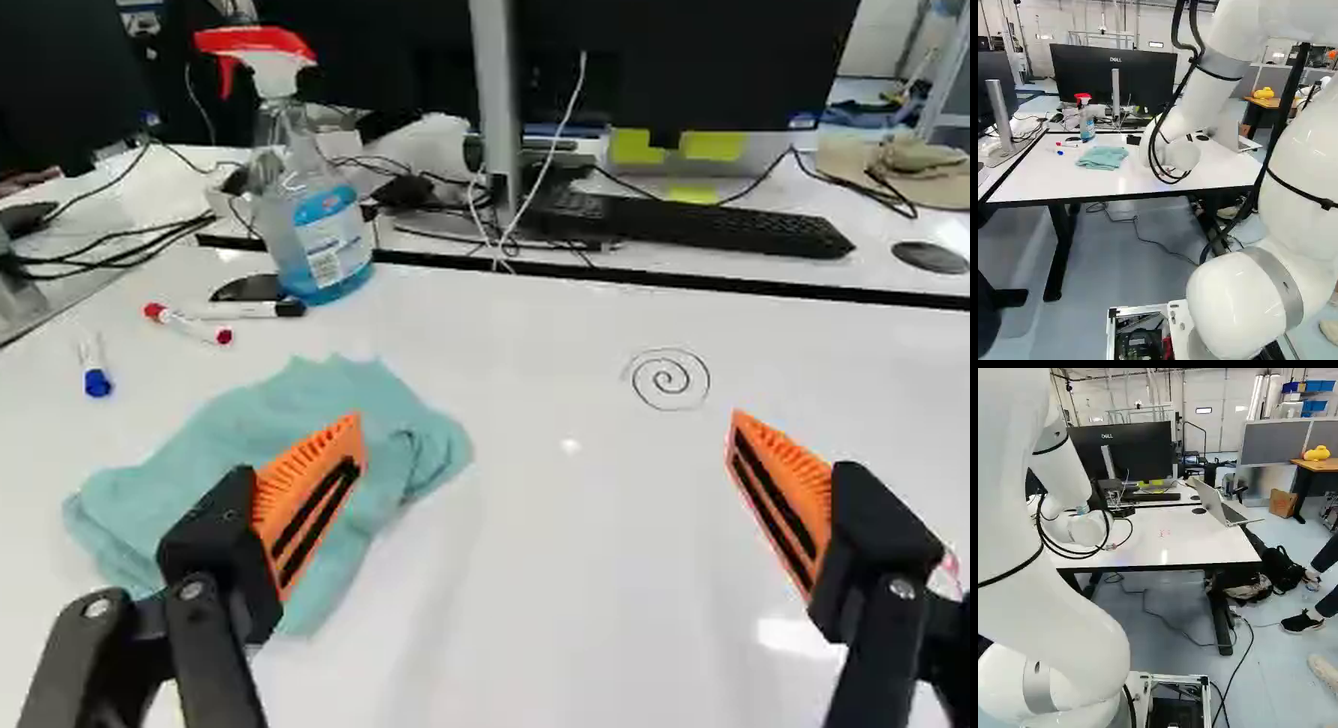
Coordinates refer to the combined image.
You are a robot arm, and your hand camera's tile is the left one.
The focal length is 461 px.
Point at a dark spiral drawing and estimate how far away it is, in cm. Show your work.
Position in the image: (667, 377)
Opposite edges: (629, 379), (710, 379)
Size in pixels = 710 - 629 = 81 px
Physical size ~ 7.5 cm
Depth = focal length * physical size / size in pixels = 461 * 7.5 / 81 = 42.7 cm
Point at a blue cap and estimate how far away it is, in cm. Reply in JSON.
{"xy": [99, 389], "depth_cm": 39.6}
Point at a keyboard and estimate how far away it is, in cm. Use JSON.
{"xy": [727, 224], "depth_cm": 62.6}
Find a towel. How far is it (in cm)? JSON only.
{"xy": [390, 441], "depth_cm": 30.2}
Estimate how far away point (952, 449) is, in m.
0.36
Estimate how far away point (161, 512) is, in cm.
29.0
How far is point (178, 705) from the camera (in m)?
0.21
